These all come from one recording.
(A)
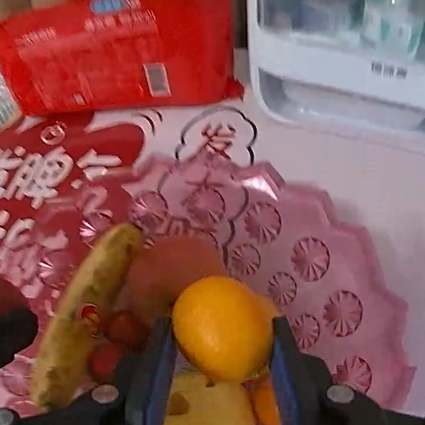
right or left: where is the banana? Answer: left
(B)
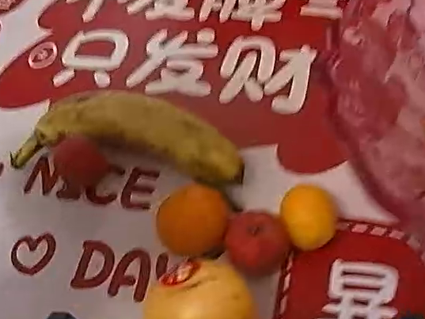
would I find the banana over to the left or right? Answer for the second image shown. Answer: left
